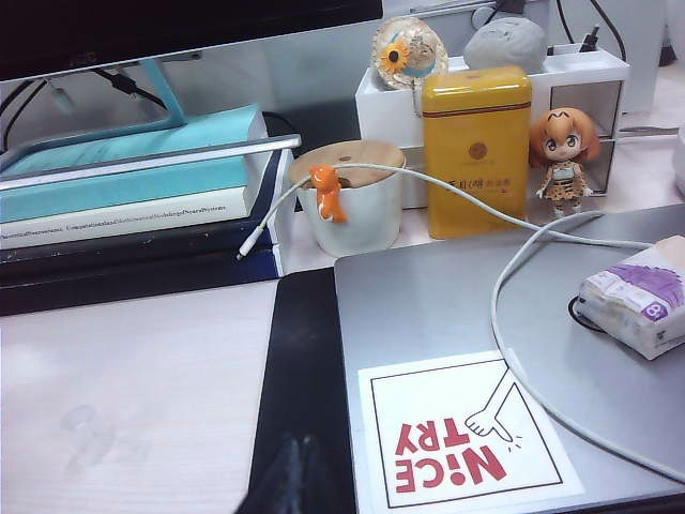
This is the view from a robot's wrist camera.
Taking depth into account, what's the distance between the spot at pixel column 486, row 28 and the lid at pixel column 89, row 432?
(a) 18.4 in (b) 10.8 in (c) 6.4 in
(a)
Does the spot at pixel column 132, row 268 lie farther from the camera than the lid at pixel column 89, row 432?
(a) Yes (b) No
(a)
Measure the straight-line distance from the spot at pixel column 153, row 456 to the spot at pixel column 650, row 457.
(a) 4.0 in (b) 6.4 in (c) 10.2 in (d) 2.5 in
(c)
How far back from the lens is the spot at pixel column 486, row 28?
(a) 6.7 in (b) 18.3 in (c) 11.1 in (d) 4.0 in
(b)
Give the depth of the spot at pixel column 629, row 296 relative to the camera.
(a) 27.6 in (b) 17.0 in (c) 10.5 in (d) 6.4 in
(c)
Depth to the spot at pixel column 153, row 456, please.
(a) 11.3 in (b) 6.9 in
(a)
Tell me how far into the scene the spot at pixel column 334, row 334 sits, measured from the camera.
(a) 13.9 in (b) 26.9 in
(a)
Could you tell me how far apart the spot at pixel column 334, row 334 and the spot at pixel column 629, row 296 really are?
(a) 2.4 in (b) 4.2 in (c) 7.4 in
(c)
